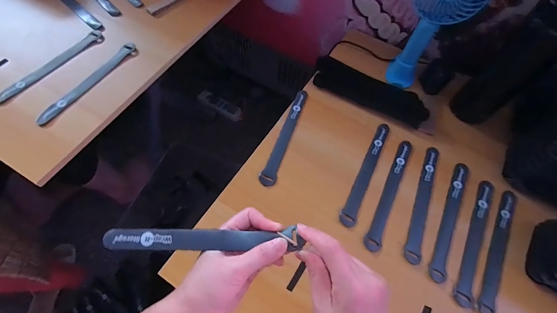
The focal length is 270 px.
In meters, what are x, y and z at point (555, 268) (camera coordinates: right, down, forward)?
(0.348, 0.141, 0.343)

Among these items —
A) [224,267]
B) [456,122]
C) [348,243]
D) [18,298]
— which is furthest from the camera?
[18,298]

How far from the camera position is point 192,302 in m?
0.237

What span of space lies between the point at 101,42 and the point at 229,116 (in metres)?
0.569

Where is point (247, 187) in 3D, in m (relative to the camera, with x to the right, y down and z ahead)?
(-0.048, 0.047, 0.417)

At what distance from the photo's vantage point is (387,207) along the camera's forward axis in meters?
0.415

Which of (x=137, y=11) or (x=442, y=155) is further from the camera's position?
(x=137, y=11)

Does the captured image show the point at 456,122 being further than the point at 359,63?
No

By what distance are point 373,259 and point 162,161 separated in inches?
26.41

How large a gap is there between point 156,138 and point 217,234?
2.237 feet

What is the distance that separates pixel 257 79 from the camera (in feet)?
3.508

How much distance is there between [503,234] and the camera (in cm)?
40.8

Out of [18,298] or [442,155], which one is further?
[18,298]

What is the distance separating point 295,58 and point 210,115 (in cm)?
36.4

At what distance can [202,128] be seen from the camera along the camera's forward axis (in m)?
0.980

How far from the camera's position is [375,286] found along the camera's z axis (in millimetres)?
234

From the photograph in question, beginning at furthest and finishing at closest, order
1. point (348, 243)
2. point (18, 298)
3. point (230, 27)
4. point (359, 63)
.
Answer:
1. point (230, 27)
2. point (18, 298)
3. point (359, 63)
4. point (348, 243)

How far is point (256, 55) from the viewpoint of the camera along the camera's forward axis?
1.034 metres

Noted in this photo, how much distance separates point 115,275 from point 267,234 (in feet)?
2.331

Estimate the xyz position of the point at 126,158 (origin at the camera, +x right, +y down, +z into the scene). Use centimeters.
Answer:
(-45.2, 0.7, 81.2)

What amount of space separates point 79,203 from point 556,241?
1.122 m

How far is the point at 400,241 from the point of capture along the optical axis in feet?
1.286

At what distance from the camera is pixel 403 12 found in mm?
585
